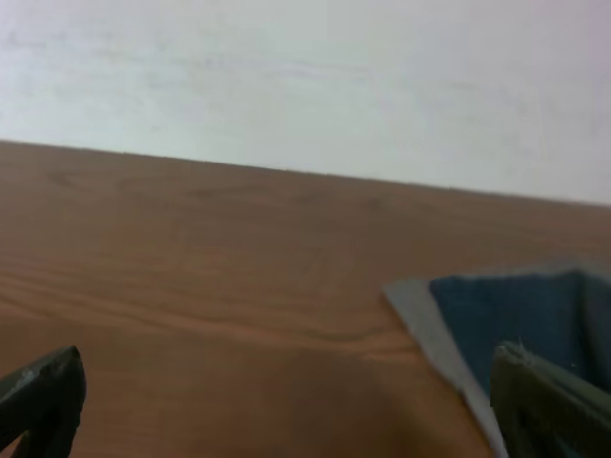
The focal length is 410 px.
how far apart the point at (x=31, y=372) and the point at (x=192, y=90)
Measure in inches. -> 20.9 in
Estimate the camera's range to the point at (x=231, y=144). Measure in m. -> 0.588 m
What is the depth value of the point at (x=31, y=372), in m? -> 0.076 m
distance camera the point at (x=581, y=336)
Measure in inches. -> 13.8 in
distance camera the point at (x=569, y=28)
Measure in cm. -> 50.2 cm
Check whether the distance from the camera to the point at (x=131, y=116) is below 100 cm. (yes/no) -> Yes
